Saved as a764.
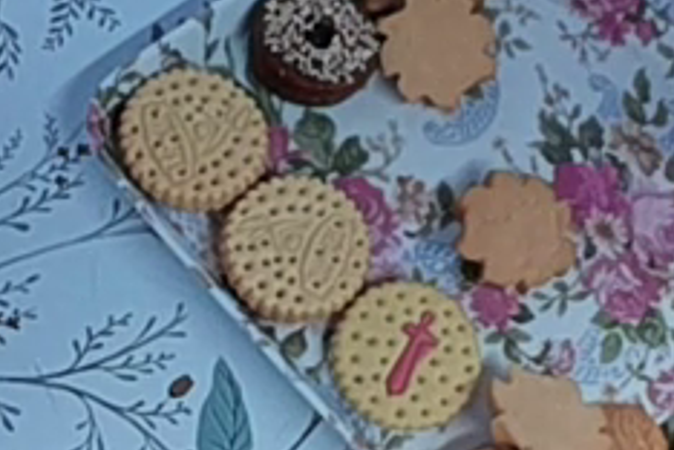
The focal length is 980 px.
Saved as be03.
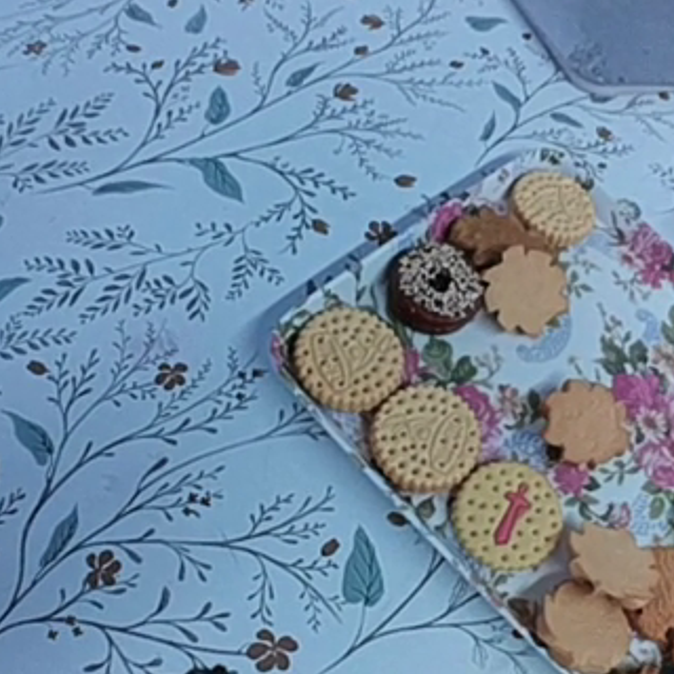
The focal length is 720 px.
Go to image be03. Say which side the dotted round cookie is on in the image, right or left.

right

